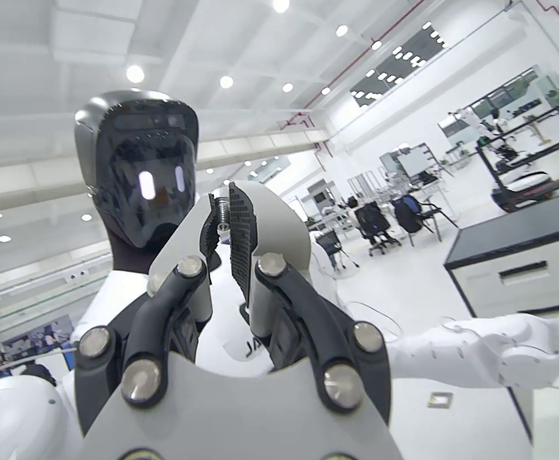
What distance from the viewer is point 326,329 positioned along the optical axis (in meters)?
0.074

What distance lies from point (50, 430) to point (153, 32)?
4204mm

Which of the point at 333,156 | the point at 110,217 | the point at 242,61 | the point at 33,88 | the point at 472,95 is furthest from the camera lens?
the point at 333,156

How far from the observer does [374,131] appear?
594.4 centimetres

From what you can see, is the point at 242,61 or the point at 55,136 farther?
the point at 242,61

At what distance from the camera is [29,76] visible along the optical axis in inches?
101.22

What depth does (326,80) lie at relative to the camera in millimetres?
5970

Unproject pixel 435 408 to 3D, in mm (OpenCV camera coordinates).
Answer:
(773, 894, 1454)

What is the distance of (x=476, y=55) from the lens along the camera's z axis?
4493 millimetres

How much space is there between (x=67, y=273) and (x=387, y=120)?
739.0cm

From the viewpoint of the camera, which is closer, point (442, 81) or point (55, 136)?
point (55, 136)

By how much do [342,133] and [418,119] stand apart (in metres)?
1.691

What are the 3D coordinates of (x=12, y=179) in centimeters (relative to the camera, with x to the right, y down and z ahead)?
(-376.4, -67.1, 316.9)

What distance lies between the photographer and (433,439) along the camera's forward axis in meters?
1.308

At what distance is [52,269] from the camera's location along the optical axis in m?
4.943

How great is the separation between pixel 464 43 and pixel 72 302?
8813 millimetres

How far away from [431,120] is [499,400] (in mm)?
5159

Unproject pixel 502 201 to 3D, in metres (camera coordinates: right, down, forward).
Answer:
(2.065, -0.257, 2.624)

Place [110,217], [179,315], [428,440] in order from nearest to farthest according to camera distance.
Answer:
[179,315], [110,217], [428,440]

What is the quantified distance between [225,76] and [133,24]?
172.5 centimetres

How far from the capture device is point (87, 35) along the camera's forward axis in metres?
2.559

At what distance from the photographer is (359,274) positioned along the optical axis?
438.3 centimetres
